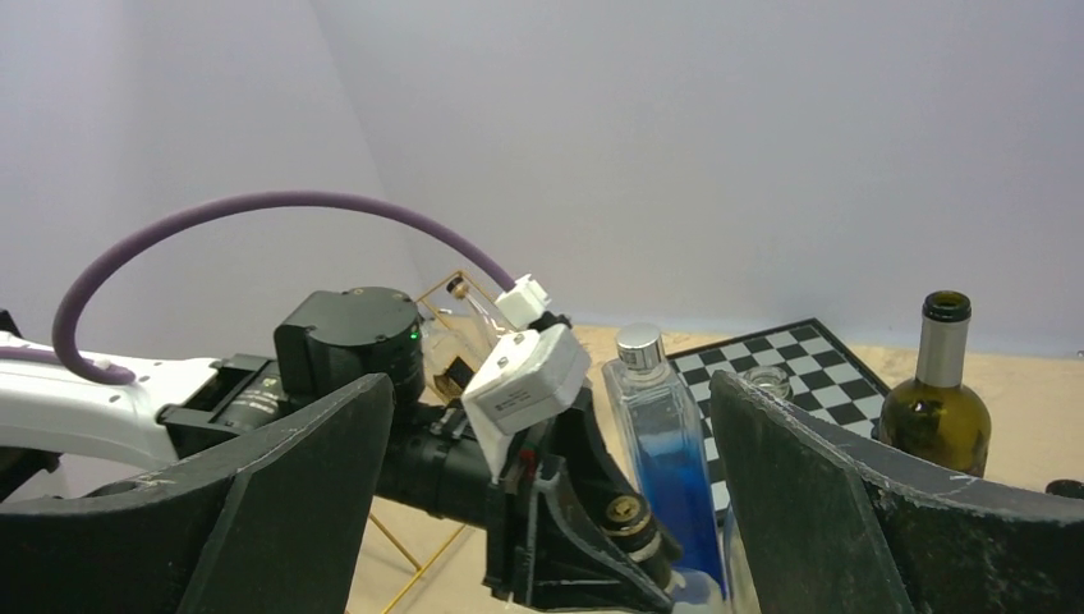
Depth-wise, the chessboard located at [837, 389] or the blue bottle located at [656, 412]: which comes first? the blue bottle
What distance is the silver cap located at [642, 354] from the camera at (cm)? 40.3 cm
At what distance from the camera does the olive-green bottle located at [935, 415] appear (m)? 0.415 m
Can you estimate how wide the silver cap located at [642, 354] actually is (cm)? 3.3 cm
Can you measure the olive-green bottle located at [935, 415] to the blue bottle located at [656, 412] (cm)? 21.2 cm
